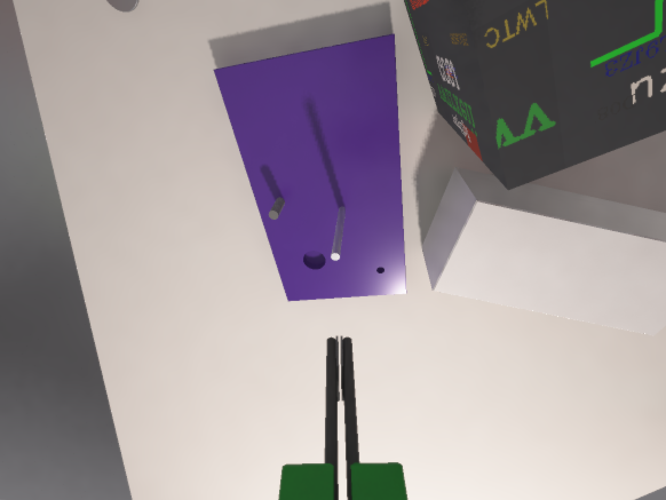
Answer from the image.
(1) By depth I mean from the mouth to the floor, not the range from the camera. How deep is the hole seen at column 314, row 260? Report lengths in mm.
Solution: 8mm
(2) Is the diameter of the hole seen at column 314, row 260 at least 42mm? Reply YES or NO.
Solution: NO
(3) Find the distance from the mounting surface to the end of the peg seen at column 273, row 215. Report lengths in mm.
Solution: 23mm
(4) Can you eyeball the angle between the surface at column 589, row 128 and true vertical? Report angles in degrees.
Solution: 90°
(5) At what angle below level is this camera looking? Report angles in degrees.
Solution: 57°
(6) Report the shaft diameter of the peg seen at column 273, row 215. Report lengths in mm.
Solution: 7mm
